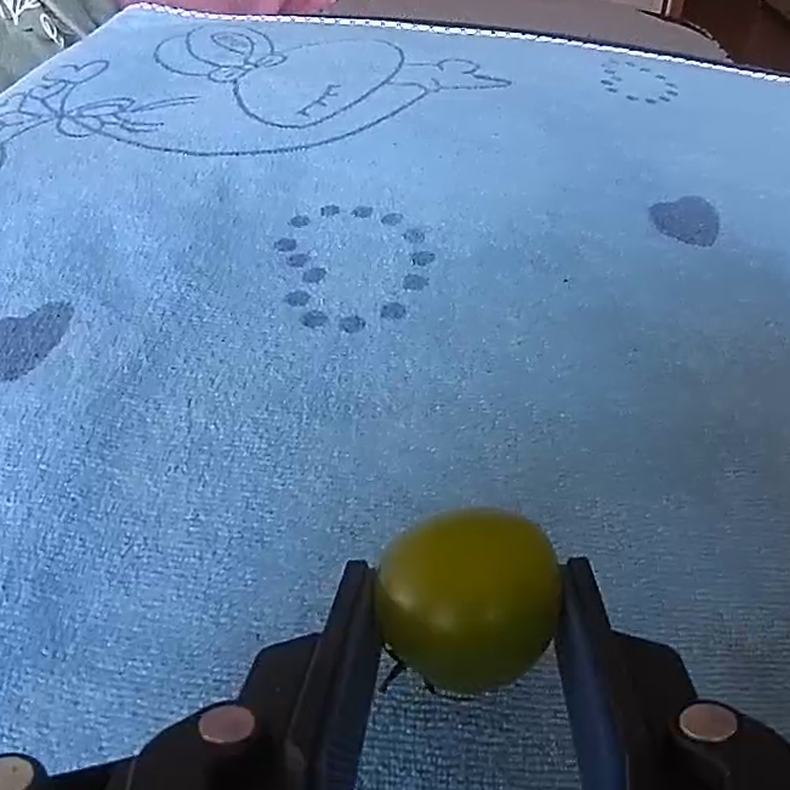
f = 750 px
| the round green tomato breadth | 28 millimeters |
